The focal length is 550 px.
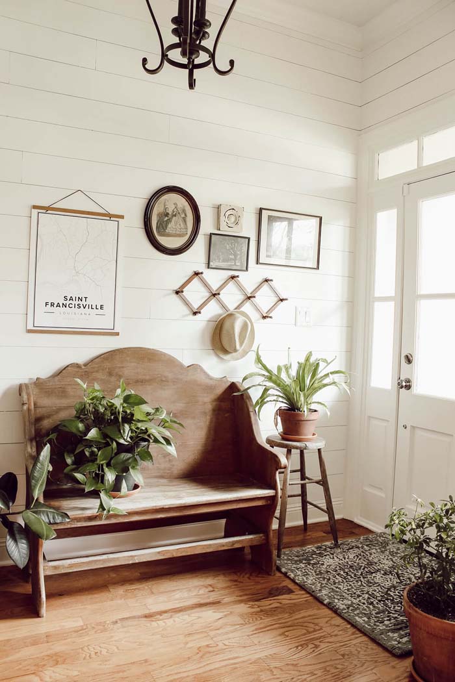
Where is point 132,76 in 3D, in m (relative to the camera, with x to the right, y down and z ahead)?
(-0.51, -1.41, 2.92)

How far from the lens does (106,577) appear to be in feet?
8.75

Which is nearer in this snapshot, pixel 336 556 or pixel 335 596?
pixel 335 596

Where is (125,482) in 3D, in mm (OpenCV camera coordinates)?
(-457, 632, 2445)

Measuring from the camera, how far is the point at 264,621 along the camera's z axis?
2.31m

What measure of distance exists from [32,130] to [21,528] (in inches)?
74.2

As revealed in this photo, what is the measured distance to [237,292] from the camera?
3.23 meters

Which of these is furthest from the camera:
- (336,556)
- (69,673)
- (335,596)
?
(336,556)

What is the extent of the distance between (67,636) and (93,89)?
8.40ft

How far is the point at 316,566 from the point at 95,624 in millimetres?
1150

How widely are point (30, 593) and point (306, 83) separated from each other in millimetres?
3233

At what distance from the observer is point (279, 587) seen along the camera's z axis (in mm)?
2604

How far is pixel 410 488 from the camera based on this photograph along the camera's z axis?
10.5 feet

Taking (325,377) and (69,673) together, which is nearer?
(69,673)

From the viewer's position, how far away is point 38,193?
273 cm

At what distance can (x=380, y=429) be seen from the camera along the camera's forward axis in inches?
135

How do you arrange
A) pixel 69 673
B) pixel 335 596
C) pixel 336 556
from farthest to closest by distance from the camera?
pixel 336 556 → pixel 335 596 → pixel 69 673

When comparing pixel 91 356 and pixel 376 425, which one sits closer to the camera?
pixel 91 356

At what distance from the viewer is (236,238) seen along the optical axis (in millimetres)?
3207

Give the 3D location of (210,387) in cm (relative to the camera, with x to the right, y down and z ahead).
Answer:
(-10, 26, 306)

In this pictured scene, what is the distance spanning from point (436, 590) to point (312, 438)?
3.85 feet

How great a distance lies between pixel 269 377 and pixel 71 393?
108 centimetres

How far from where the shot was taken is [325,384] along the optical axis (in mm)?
3113
